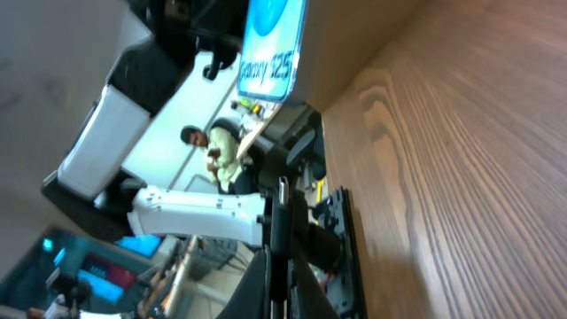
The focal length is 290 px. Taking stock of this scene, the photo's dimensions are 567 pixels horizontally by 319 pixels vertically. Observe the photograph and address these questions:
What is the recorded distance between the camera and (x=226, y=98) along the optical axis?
249.2 centimetres

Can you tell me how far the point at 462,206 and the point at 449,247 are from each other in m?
0.053

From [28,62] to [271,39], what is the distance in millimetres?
2964

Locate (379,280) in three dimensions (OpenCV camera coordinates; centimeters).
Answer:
(13.9, 17.1, 40.1)

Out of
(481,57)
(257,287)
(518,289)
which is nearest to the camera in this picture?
(257,287)

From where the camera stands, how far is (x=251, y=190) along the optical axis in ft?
7.747

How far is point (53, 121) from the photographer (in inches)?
98.96

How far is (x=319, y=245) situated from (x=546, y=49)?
0.390 metres

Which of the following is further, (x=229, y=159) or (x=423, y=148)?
(x=229, y=159)

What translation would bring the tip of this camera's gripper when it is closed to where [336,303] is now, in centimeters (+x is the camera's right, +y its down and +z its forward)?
(8.0, 17.3, 31.6)

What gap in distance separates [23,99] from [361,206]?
3.022 m

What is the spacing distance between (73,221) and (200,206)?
165 millimetres

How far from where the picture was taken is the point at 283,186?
0.097 m

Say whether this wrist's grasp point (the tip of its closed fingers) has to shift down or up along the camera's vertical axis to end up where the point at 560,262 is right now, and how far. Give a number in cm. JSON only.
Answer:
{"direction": "down", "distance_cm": 5.4}

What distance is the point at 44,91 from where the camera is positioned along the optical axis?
7.732 ft

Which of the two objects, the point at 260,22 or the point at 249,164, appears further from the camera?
the point at 249,164

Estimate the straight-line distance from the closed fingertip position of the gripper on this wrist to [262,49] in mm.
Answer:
82

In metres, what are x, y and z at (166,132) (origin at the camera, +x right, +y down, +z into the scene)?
(-1.076, -0.248, 2.692)

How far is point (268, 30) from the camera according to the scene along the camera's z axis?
11.0 centimetres

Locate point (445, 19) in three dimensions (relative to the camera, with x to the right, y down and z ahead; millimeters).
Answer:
(330, -279, 570)

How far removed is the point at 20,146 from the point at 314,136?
9.368 ft

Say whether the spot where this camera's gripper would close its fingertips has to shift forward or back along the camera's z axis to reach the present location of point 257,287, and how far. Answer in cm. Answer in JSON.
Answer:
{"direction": "back", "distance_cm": 2.7}

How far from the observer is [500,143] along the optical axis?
34.1 centimetres

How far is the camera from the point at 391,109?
58.5cm

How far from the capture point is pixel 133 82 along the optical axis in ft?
0.915

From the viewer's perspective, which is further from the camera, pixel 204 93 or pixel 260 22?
pixel 204 93

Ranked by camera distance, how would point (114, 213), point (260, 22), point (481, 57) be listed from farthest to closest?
point (481, 57) > point (114, 213) > point (260, 22)
